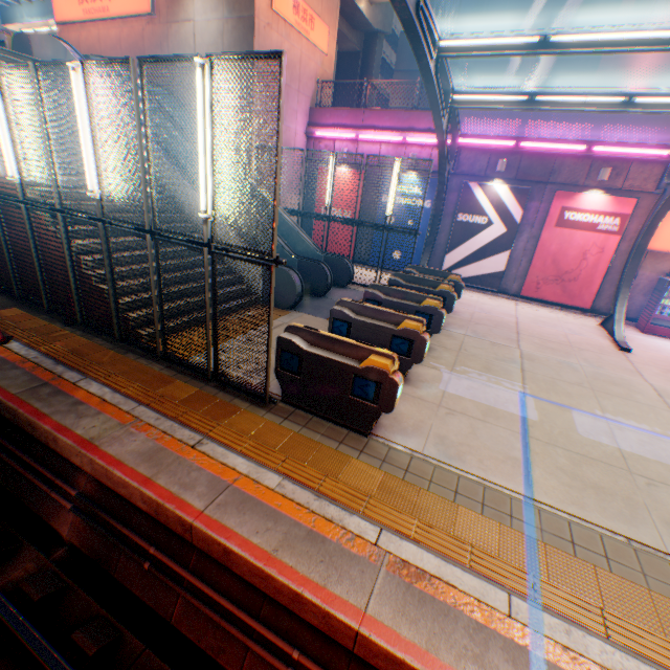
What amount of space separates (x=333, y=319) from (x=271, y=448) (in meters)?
3.27

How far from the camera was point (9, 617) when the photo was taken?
3.44 metres

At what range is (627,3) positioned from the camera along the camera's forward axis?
4059cm

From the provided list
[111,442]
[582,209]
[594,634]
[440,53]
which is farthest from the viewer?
[582,209]

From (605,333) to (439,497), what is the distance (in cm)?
1160

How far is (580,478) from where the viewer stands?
5.02 m

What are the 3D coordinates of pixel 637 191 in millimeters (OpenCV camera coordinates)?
(11079, -5280, 12289)

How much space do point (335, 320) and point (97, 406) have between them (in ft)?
14.7

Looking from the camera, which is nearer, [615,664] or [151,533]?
[615,664]

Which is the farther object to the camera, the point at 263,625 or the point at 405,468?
the point at 405,468

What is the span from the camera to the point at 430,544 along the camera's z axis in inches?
148

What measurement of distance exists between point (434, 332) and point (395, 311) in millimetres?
2044

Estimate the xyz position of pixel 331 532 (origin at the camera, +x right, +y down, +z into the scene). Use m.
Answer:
(-0.04, 2.24, 3.79)

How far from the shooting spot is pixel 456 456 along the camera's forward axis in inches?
202

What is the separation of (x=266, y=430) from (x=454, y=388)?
13.3 feet

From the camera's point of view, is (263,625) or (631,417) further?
(631,417)

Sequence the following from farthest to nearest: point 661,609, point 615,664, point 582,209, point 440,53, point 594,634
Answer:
point 582,209
point 440,53
point 661,609
point 594,634
point 615,664

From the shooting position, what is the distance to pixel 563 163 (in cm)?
1295

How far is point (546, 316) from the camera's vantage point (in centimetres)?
1323

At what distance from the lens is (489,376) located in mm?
7797

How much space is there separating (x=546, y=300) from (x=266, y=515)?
1499 centimetres

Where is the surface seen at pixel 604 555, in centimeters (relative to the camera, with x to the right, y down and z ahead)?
(316, 258, 393)

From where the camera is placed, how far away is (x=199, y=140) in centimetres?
453
